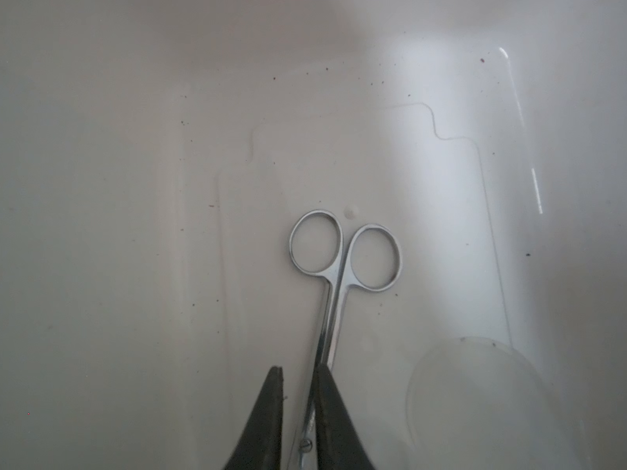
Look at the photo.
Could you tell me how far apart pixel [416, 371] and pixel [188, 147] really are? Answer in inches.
approximately 6.2in
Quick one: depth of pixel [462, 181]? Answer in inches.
approximately 5.4in
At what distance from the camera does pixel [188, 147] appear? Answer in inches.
approximately 5.5in
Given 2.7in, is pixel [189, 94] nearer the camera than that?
no
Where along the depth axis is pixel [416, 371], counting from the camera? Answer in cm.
approximately 12.9cm
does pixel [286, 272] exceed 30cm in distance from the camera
no
